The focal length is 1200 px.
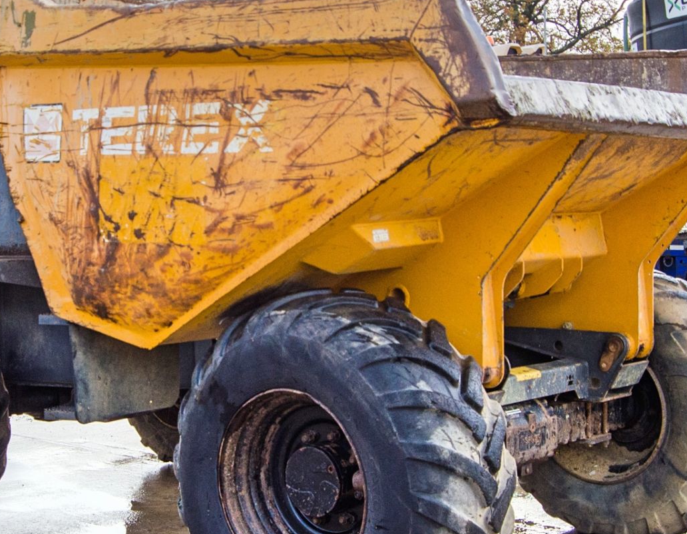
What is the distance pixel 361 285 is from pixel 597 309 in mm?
1061

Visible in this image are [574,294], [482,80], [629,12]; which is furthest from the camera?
[629,12]

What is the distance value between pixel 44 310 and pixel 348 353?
1787 mm

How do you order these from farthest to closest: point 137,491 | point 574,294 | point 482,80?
point 137,491 → point 574,294 → point 482,80

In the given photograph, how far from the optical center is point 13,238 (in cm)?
464

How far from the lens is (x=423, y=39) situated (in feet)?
10.0

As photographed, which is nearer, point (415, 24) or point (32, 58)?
point (415, 24)

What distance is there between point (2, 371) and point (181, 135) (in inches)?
68.0

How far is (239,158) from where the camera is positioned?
137 inches

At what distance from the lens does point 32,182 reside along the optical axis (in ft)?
13.6

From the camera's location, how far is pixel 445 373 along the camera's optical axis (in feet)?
11.0

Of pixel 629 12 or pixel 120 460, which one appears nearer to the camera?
pixel 120 460

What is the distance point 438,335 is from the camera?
350cm

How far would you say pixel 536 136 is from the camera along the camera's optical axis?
334 centimetres

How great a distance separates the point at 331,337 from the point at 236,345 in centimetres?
35

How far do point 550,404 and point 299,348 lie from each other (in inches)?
53.6

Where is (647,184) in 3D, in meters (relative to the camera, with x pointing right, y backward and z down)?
(1.07, -4.29, -0.29)

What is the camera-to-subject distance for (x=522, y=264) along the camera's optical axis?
3963 mm

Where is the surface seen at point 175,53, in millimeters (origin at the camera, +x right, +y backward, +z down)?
(-506, -3590, -642)

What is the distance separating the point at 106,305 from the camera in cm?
398

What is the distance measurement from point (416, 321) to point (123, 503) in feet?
7.93

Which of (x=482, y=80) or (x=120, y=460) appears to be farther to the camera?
(x=120, y=460)

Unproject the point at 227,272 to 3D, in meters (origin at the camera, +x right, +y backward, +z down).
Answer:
(-0.35, -3.62, 0.02)
